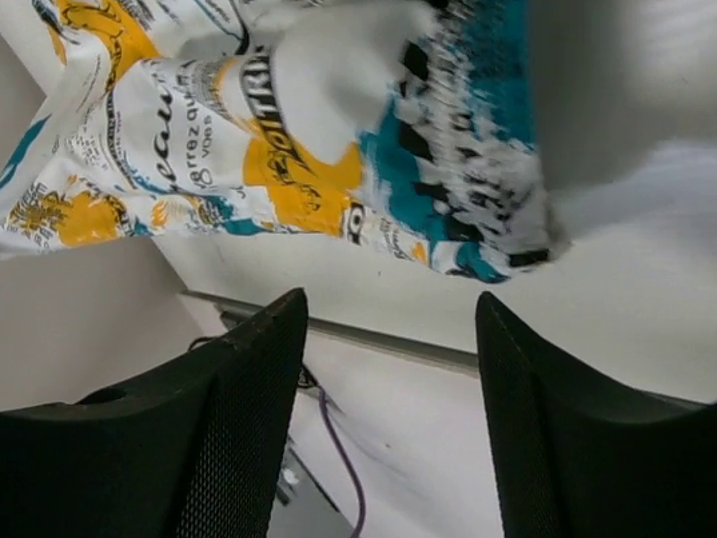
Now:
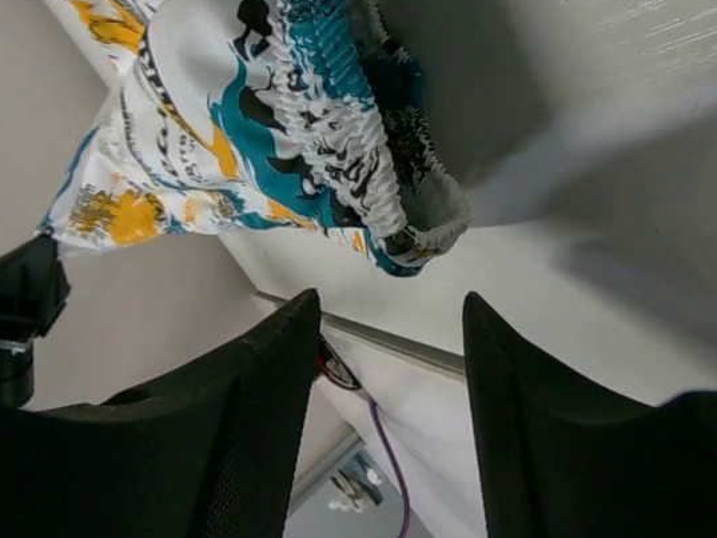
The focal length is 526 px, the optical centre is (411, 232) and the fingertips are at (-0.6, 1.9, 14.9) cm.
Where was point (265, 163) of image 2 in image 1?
[406, 186]
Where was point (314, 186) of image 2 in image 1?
[450, 207]
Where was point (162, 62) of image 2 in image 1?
[286, 86]
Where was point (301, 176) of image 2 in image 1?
[433, 198]
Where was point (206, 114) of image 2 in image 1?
[349, 139]
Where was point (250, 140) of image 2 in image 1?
[396, 166]
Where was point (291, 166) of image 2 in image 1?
[429, 189]
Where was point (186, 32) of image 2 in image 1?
[340, 66]
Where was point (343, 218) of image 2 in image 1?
[461, 234]
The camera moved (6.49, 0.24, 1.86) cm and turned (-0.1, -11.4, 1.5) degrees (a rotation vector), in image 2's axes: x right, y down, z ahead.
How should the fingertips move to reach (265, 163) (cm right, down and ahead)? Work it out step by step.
Same point in image 1: (406, 186)
Lens distortion: small
Corrected for the turn = (406, 186) rotated by (0.1, 11.4, -1.5) degrees = (511, 183)
Parallax in x = 511 - 265 = 246 px
Pixels from centre = 511 - 411 = 100 px
Depth = (focal length * move right - pixels from centre * move ahead) / parallax = (526 * 6.49 - 100 * 1.86) / 246 = (3413.74 - 186) / 246 = 3227.74 / 246 = 13.1 cm
Right of the camera = (x - centre x) * depth / focal length = (265 - 411) * 13.1 / 526 = -3.6 cm
Down from the camera = (y - centre y) * depth / focal length = (163 - 232) * 13.1 / 526 = -1.7 cm
Offset = (right, down, depth) - fingertips = (-3.6, -1.7, 13.1) - (-0.6, 1.9, 14.9) = (-3.0, -3.6, -1.8) cm
Between the fingers? no
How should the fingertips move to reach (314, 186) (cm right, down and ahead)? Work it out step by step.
Same point in image 1: (450, 207)
Lens distortion: small
Corrected for the turn = (450, 207) rotated by (0.1, 11.4, -1.5) degrees = (558, 203)
Parallax in x = 558 - 314 = 244 px
Pixels from centre = 558 - 411 = 147 px
Depth = (focal length * move right - pixels from centre * move ahead) / parallax = (526 * 6.49 - 147 * 1.86) / 244 = (3413.74 - 273.42) / 244 = 3140.32 / 244 = 12.9 cm
Right of the camera = (x - centre x) * depth / focal length = (314 - 411) * 12.9 / 526 = -2.4 cm
Down from the camera = (y - centre y) * depth / focal length = (186 - 232) * 12.9 / 526 = -1.1 cm
Offset = (right, down, depth) - fingertips = (-2.4, -1.1, 12.9) - (-0.6, 1.9, 14.9) = (-1.8, -3.0, -2.0) cm
Between the fingers? no
